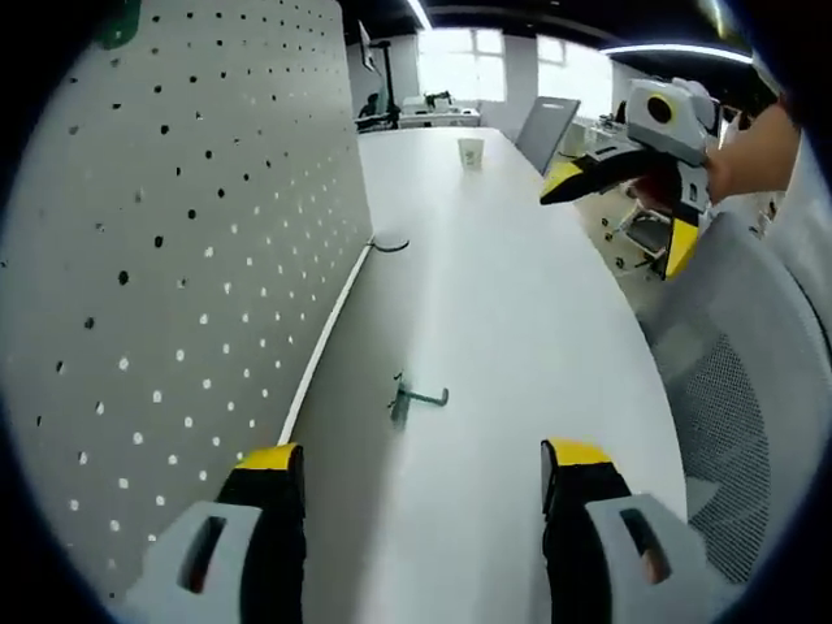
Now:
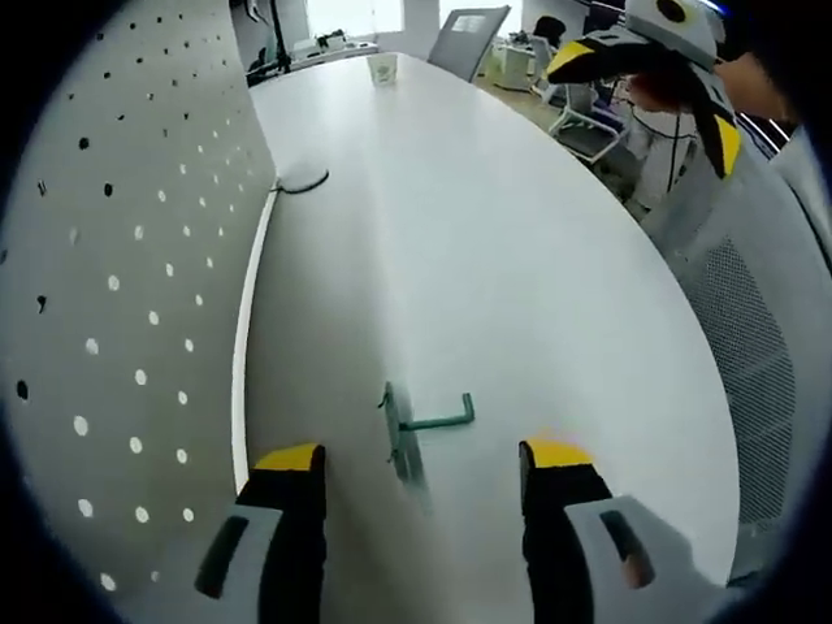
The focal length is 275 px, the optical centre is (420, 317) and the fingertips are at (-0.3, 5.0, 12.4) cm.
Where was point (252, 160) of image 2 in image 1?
[353, 204]
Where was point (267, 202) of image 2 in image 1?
[361, 254]
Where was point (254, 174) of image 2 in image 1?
[351, 217]
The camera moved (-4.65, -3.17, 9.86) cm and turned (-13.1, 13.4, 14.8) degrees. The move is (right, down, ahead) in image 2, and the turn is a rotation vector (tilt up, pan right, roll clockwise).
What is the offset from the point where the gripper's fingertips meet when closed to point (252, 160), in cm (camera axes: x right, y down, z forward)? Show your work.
Same point in image 1: (353, 204)
Lens distortion: too large to triangulate
Estimated depth ≈ 17.5 cm
Right of the camera ≈ -14.4 cm
Down from the camera ≈ -13.5 cm
From the fingertips = (right, down, depth) - fingertips = (-14.4, -13.5, 17.5) - (-0.3, 5.0, 12.4) = (-14.1, -18.5, 5.1) cm
Between the fingers? no
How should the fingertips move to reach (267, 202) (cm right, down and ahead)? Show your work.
Same point in image 1: (361, 254)
Lens distortion: too large to triangulate
Estimated depth ≈ 21.4 cm
Right of the camera ≈ -14.5 cm
Down from the camera ≈ -10.9 cm
From the fingertips = (right, down, depth) - fingertips = (-14.5, -10.9, 21.4) - (-0.3, 5.0, 12.4) = (-14.2, -15.9, 9.0) cm
Between the fingers? no
